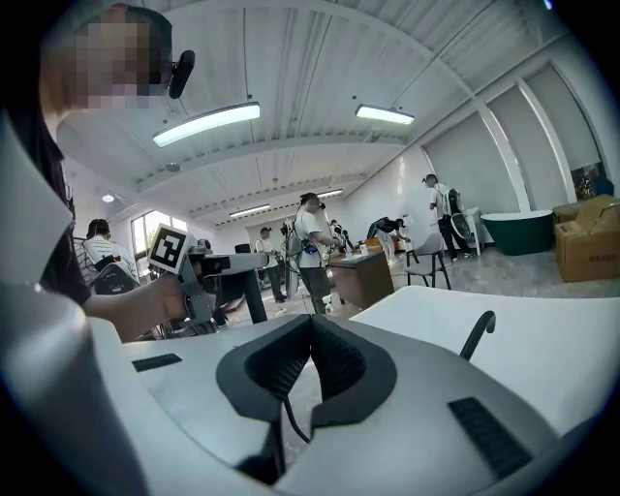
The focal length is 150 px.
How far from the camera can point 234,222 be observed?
4984mm

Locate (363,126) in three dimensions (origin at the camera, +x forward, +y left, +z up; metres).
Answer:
(2.235, -0.981, 2.160)

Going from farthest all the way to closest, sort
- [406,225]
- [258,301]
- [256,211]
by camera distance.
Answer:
[256,211] → [406,225] → [258,301]

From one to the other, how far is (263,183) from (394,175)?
141.57 inches

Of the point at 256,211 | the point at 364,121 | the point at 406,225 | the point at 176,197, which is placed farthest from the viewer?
the point at 256,211

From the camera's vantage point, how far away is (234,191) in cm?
331.3

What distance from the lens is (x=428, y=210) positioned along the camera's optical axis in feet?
9.72

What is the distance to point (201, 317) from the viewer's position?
18.1cm

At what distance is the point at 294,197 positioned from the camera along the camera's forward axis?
4.86m

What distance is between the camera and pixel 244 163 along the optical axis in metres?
2.42

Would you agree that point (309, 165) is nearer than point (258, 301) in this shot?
No

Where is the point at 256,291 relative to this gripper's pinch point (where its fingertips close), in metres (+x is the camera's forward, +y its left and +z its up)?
(0.134, 0.089, -0.033)

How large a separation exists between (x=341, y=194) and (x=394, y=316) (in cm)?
491.9

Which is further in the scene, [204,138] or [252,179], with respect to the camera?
[252,179]

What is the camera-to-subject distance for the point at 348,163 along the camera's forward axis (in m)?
3.60

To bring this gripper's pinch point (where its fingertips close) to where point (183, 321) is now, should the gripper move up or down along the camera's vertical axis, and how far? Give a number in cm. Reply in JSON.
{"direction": "down", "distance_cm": 7.1}

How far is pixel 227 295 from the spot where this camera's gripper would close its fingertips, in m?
0.20

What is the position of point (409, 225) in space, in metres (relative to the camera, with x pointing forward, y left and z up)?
(3.599, -2.708, 0.462)

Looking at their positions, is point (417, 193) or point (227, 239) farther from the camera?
point (227, 239)

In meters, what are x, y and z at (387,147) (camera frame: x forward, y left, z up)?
(3.071, -1.903, 2.368)

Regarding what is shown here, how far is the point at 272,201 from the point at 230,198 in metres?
1.33

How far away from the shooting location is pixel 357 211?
5585 millimetres

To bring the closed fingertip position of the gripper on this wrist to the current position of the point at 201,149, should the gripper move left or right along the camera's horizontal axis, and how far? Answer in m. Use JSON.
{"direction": "left", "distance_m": 1.620}

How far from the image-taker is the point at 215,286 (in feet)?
0.70

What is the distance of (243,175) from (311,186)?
199.1 centimetres

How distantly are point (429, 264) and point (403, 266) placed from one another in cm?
165.3

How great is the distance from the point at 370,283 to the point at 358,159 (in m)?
3.32
